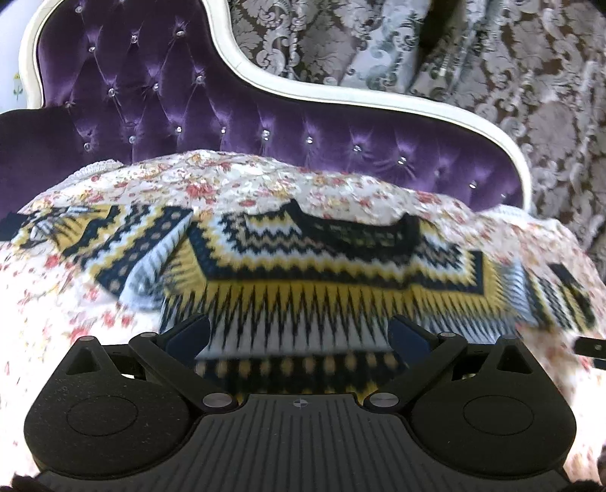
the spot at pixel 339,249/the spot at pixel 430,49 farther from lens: the spot at pixel 430,49
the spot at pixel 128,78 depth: 16.5 inches
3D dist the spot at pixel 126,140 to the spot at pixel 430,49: 26.8 inches
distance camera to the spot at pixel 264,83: 20.0 inches
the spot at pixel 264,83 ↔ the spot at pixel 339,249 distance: 16.2 inches
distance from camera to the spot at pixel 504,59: 14.4 inches
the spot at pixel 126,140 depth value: 19.4 inches
